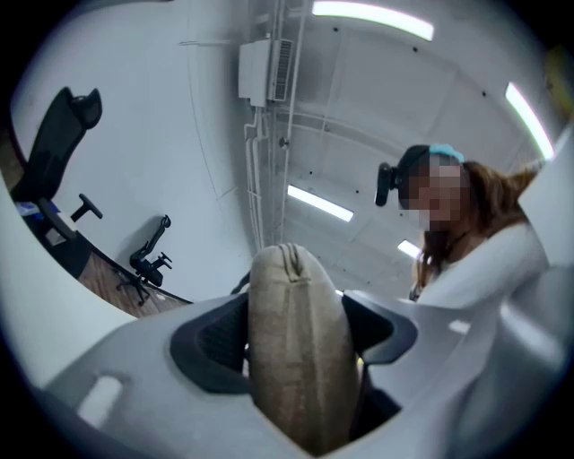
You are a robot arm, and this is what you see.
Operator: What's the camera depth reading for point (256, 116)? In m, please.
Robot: 1.61
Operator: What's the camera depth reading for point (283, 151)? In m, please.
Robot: 2.50
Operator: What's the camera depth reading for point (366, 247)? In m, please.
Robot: 3.29
